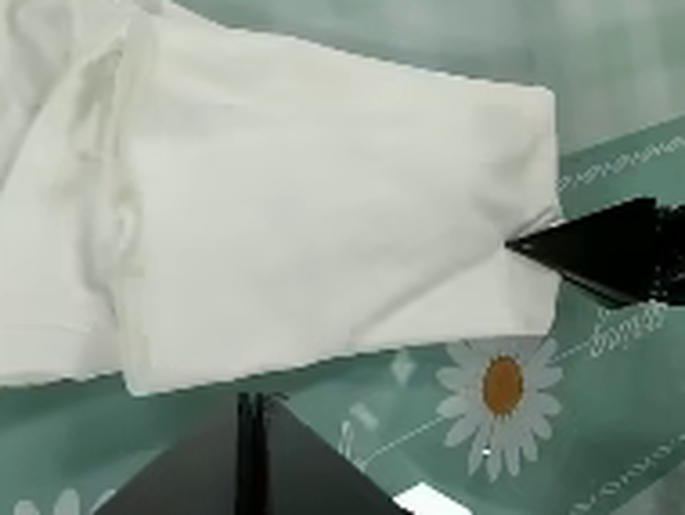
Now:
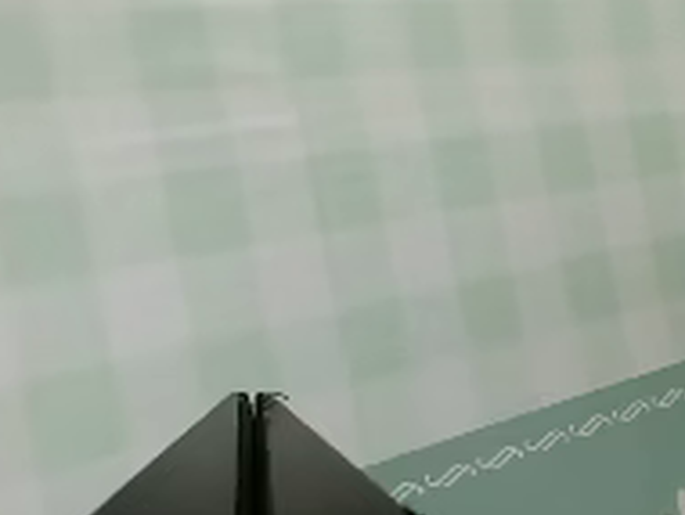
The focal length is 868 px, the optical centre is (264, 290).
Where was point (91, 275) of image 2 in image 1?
out of view
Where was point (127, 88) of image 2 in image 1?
out of view
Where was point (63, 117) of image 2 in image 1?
out of view
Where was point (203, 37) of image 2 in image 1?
out of view
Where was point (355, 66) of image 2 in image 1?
out of view
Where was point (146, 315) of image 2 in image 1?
out of view
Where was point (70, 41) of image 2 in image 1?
out of view
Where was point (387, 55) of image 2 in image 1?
out of view
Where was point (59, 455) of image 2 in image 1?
out of view
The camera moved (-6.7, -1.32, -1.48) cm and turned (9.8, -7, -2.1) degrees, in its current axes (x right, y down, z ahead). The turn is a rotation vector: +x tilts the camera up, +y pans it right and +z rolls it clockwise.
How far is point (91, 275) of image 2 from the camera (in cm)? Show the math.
In image 1: out of view, so can't triangulate
Depth ≈ 38.0 cm
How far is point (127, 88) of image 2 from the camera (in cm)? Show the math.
In image 1: out of view, so can't triangulate
Depth ≈ 39.6 cm
